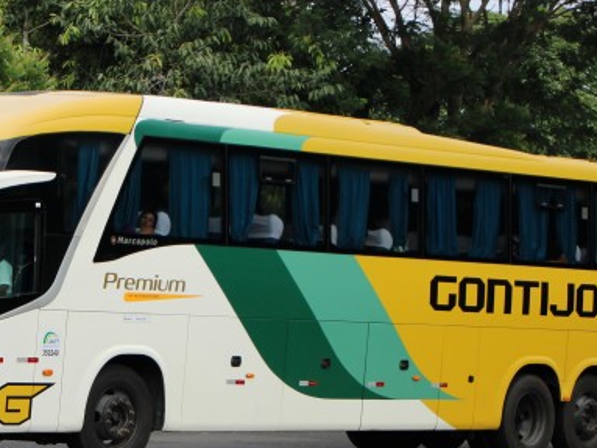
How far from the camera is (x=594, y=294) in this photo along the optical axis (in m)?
23.9

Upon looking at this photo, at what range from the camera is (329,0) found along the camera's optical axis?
32.9m

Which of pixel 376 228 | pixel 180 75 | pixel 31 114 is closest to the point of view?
pixel 31 114

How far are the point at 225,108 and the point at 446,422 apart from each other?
488 cm

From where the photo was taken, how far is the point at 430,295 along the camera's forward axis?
21.9m

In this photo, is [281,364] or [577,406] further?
[577,406]

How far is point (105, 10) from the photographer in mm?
32220

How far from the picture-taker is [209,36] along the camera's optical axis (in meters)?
32.5

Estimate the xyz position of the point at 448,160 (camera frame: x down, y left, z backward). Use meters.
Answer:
(-0.75, -1.75, -22.27)

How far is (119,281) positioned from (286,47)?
1505cm

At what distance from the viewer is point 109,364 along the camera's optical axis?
740 inches

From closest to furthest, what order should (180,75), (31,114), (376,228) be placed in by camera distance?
(31,114) < (376,228) < (180,75)

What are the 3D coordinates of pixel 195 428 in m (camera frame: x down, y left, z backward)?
(2.09, 1.05, -19.46)

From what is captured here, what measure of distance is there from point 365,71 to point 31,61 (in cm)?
692

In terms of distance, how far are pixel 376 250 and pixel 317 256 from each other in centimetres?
98

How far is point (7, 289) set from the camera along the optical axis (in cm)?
1773

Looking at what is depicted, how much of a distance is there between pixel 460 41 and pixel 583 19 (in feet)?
9.32

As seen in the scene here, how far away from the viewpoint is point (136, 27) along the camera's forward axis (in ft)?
106

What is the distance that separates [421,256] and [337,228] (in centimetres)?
143

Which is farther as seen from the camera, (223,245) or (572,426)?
(572,426)

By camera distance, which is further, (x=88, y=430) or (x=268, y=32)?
(x=268, y=32)

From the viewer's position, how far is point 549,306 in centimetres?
2327

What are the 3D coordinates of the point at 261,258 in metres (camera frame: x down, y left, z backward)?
(0.36, 0.39, -20.01)
